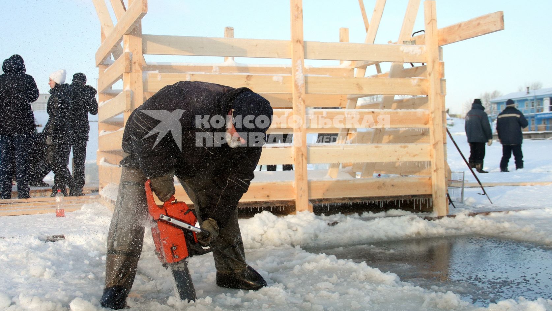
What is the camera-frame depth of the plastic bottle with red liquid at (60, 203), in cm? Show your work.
Edge pixels: (58, 189), (60, 217)
Physical size parallel to the image plane ≈ 34.6 cm
Size in pixels = √((60 − 58)² + (217 − 189)²) = 28 px
Focal length ≈ 470 px
Depth = focal length × physical size ÷ size in pixels = 470 × 34.6 ÷ 28 = 580.8 cm
